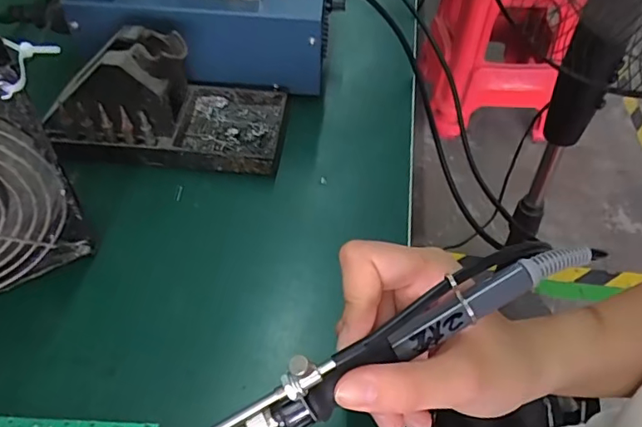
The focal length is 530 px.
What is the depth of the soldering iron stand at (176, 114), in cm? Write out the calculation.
Endpoints: (45, 115), (282, 141)
Real size ~ 16.0 cm
Size in the image = sqrt((282 - 45)**2 + (141 - 115)**2) = 238 px
Distance from the camera = focal length * real size / size in the image = 530 * 16.0 / 238 = 35.6 cm
